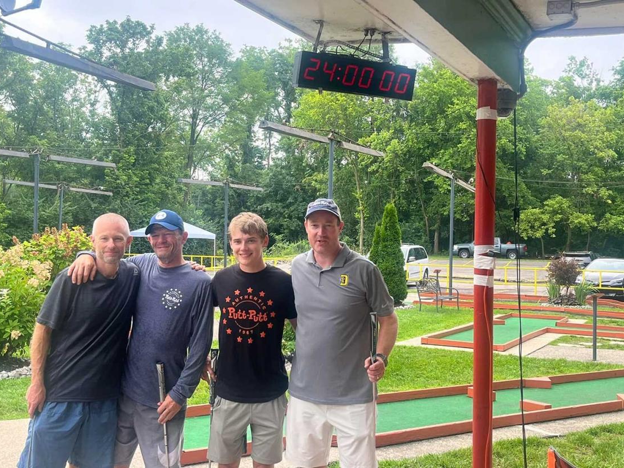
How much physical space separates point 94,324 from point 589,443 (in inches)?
147

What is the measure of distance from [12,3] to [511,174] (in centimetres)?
3199

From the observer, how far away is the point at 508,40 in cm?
366

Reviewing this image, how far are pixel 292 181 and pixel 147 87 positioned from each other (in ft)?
105

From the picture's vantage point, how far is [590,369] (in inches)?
292

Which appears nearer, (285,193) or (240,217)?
(240,217)

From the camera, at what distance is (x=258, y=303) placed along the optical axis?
276 cm

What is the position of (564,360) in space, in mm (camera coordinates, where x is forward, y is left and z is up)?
(8000, -3403, -1712)

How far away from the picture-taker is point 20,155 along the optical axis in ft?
44.9

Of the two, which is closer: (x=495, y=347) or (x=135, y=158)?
(x=495, y=347)

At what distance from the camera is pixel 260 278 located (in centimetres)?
282

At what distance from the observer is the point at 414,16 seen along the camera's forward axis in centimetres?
265

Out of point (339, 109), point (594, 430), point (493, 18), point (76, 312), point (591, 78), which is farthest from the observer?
point (591, 78)

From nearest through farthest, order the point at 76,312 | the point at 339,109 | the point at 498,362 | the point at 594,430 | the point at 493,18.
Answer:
the point at 76,312 < the point at 493,18 < the point at 594,430 < the point at 498,362 < the point at 339,109

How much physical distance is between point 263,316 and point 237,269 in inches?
10.5

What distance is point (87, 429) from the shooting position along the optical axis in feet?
8.58

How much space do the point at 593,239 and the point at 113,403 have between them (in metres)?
36.3

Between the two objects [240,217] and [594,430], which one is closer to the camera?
[240,217]

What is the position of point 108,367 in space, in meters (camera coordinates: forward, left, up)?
(2.65, 0.92, -0.60)

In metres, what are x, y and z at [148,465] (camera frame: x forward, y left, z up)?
(2.70, 0.76, -1.07)

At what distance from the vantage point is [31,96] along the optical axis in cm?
3400

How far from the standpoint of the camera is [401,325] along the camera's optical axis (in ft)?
36.9

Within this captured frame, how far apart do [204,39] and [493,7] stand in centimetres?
4332
